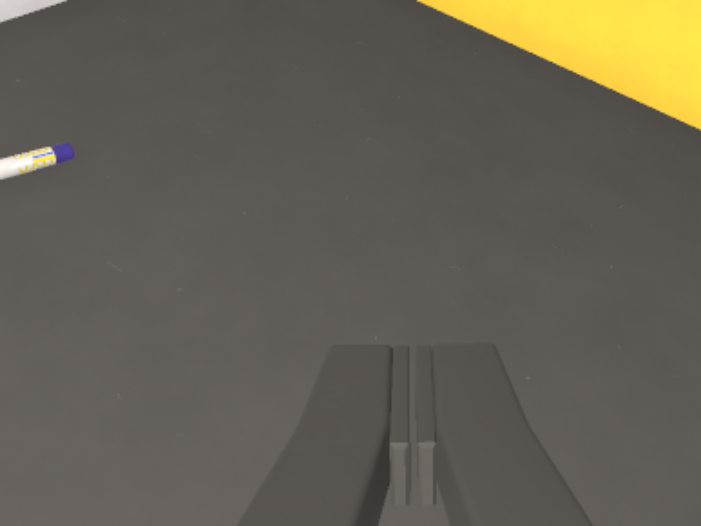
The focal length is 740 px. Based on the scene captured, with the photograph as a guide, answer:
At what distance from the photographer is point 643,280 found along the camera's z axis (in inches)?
21.68

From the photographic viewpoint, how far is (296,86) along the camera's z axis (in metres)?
0.66

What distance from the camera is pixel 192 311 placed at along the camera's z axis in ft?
1.51

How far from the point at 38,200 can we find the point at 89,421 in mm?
177

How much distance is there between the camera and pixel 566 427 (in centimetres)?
44.4

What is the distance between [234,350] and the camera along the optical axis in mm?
446

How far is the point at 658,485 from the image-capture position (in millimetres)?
426

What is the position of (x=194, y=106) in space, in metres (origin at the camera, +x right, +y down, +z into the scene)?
(-0.128, -0.130, 0.611)

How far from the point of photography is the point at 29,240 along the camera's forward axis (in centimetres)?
48.1

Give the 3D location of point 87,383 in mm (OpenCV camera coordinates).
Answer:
(-139, 63, 416)

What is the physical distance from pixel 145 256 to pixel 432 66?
37.7 centimetres

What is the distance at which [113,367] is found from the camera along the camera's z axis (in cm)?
42.6

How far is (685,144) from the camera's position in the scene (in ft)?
2.33

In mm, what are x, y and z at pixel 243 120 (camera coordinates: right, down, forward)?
(-87, -118, 609)
